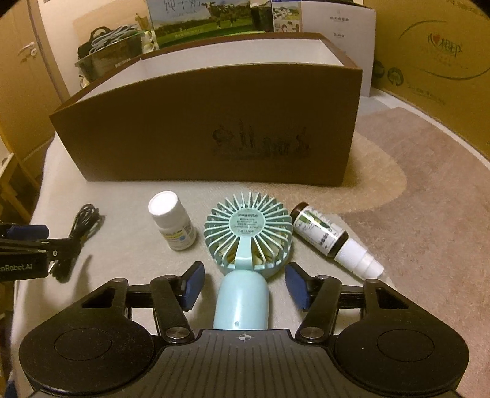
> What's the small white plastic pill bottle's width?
0.026 meters
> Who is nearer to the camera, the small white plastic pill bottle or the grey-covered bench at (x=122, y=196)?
the small white plastic pill bottle
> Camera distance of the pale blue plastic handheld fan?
0.146 meters
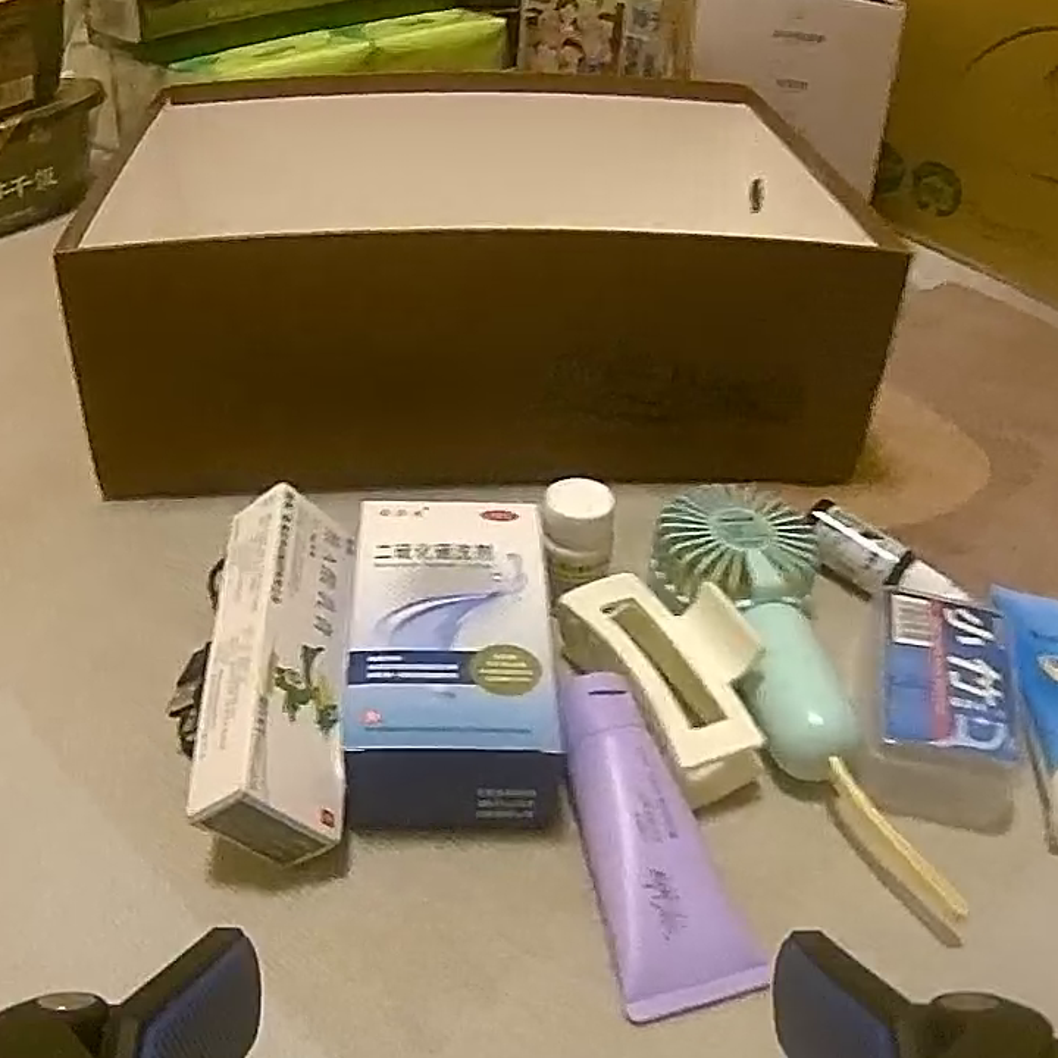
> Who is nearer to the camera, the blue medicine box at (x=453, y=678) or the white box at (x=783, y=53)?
the blue medicine box
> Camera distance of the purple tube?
0.313 meters
